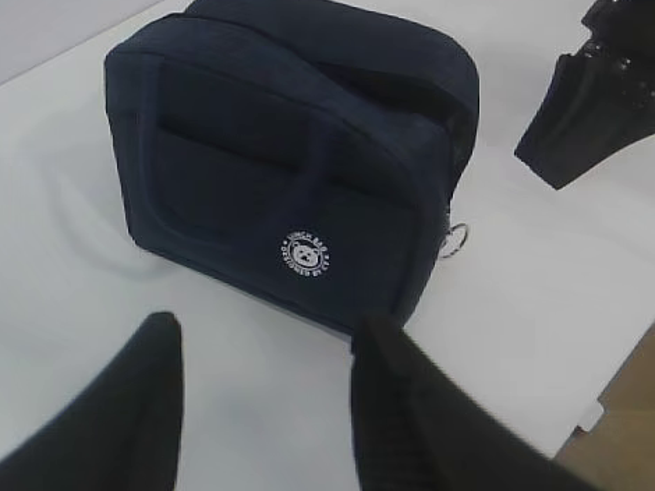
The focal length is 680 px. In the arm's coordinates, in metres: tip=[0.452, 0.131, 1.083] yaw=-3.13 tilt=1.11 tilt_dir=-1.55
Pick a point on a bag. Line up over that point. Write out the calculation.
Bag: at (283, 145)
Spot straight below the gripper: below the picture
Gap right in the picture: about 0.008 m
Gap up in the picture: about 0.209 m
Picture right, in the arm's axes = (cos(yaw), sin(yaw)) = (cos(-3.13), sin(-3.13)) = (-1.000, -0.012)
Picture up, in the arm's axes = (-sin(yaw), cos(yaw)) = (0.012, -1.000)
Move = gap right * picture right + gap up * picture up = 0.008 * (-1.000, -0.012) + 0.209 * (0.012, -1.000) = (-0.005, -0.209) m
Goal = tip + move = (0.452, 0.131) + (-0.005, -0.209) = (0.447, -0.078) m
Length of the move = sqrt((-0.005)^2 + (-0.209)^2) = 0.209 m
Lined up before the move (within 0.02 m)? 0.209 >= 0.02, so no
